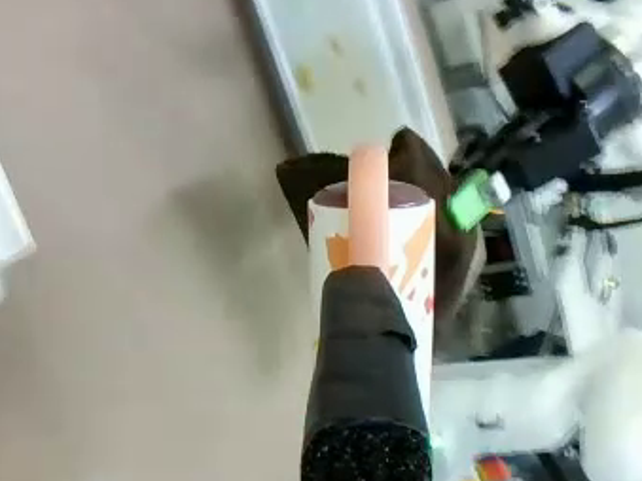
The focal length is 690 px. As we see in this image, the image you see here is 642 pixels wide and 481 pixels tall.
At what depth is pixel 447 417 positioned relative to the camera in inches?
36.20

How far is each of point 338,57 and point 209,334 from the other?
35.8cm

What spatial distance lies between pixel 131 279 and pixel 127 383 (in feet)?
0.21

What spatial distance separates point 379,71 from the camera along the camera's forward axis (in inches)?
30.96

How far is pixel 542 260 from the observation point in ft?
6.69

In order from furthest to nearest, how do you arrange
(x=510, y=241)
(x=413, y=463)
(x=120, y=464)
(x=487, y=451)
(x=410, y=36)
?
(x=510, y=241), (x=487, y=451), (x=410, y=36), (x=120, y=464), (x=413, y=463)

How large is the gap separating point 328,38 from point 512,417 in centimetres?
54.6

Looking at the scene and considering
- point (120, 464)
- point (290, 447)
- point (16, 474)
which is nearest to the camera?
point (16, 474)

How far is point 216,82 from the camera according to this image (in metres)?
0.53

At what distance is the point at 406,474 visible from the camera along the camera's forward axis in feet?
0.29

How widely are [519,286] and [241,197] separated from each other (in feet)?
5.61

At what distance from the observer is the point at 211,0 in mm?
536

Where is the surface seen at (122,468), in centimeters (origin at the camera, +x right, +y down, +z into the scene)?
(-12.1, 13.6, 38.6)

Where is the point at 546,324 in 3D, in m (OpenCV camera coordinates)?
(0.738, 0.263, 2.152)

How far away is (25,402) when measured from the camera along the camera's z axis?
339 millimetres

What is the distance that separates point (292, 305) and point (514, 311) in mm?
1772

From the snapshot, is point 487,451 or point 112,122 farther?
point 487,451

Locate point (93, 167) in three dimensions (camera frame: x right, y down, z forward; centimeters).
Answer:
(-14.0, -4.7, 40.9)

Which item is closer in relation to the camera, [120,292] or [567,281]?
[120,292]

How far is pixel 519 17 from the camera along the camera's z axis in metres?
0.47

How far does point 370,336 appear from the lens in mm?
119

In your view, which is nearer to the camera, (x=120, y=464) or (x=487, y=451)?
(x=120, y=464)

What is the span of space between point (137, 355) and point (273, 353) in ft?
0.47
